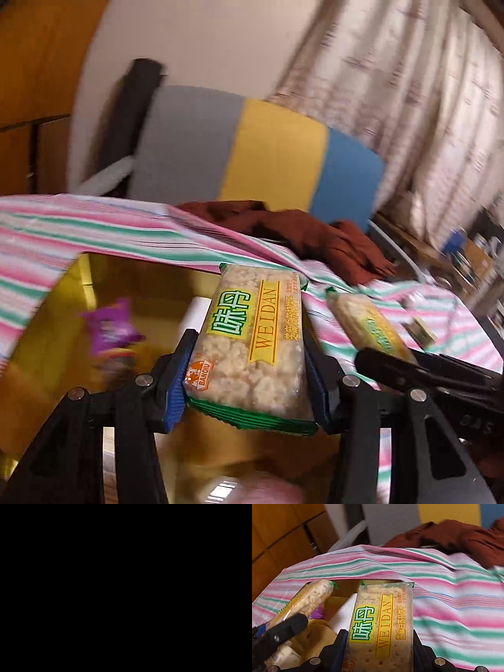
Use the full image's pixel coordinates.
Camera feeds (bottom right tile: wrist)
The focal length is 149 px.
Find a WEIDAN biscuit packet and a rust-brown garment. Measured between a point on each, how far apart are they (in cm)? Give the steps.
WEIDAN biscuit packet: pixel (381, 632), depth: about 10.5 cm
Rust-brown garment: pixel (473, 538), depth: about 28.1 cm
Gap in the image plane: about 28.0 cm
Depth gap = 28.1 - 10.5 = 17.6 cm
Distance = sqrt(gap in the image plane^2 + depth gap^2) = sqrt(28.0^2 + 17.6^2) = 33.1 cm
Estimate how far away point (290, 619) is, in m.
0.13
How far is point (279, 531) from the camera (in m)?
0.82
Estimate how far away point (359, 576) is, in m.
0.39
